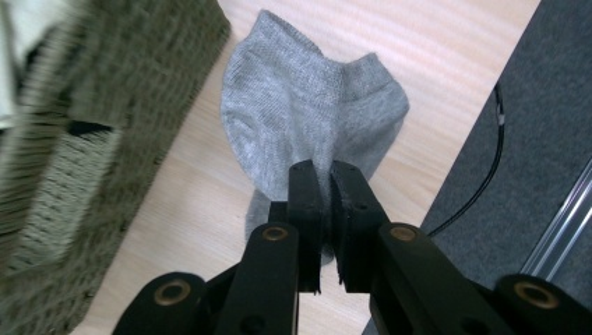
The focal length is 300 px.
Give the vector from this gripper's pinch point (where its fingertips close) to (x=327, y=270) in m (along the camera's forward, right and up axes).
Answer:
(0.114, 0.015, -0.070)

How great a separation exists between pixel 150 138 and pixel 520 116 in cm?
100.4

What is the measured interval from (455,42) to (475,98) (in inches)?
1.65

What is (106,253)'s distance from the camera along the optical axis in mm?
215

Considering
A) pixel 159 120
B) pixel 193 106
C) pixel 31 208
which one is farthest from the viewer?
pixel 193 106

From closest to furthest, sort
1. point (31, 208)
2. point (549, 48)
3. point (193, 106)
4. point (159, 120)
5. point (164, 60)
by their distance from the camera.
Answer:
point (31, 208)
point (164, 60)
point (159, 120)
point (193, 106)
point (549, 48)

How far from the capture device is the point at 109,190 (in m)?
0.17

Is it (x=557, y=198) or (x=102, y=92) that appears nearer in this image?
(x=102, y=92)

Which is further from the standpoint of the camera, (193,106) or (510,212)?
(510,212)

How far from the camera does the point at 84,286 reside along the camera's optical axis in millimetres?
208

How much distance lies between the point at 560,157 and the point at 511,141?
145 mm

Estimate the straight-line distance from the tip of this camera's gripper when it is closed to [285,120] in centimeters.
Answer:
2.8

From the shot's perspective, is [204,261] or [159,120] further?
[204,261]

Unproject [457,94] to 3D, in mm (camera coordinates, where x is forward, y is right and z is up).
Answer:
(215, 115, 52)

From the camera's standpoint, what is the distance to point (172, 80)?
17.6 cm

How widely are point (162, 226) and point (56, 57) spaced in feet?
0.51

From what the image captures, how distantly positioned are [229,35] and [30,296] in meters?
0.19

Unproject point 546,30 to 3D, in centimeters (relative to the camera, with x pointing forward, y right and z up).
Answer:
(83.6, 69.7, 38.1)

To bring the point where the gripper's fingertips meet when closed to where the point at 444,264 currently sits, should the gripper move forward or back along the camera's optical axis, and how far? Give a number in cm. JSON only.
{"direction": "back", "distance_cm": 5.3}

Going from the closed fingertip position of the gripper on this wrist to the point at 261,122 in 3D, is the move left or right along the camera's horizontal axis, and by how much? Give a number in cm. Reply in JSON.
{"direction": "left", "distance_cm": 2.0}

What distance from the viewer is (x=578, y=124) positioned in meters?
0.86

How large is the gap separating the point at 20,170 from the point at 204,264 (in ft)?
0.47

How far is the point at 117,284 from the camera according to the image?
0.770ft

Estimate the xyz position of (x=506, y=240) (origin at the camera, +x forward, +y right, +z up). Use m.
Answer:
(0.897, 0.628, -0.219)

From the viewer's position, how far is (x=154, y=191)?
0.748ft

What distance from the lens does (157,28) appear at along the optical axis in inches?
5.50

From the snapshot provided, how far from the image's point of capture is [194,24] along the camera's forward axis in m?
0.17
